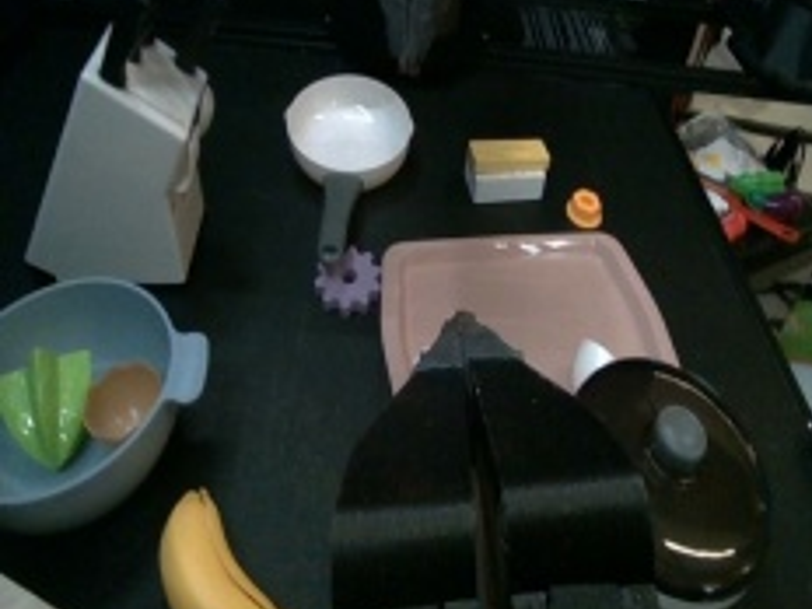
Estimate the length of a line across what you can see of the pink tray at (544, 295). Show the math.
Physical size ≈ 22.0 cm
Edge pixels: (382, 314), (655, 309)
Size in the image = √((655 - 382)² + (314 - 309)²) = 273 px
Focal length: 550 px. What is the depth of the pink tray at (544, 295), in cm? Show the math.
Distance from the camera = focal length × physical size / size in the image = 550 × 22.0 / 273 = 44.3 cm
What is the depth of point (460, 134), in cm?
58.2
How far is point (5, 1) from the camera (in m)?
0.577
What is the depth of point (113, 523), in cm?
31.6
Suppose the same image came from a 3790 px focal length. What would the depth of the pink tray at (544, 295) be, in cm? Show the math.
Distance from the camera = focal length × physical size / size in the image = 3790 × 22.0 / 273 = 305.4 cm
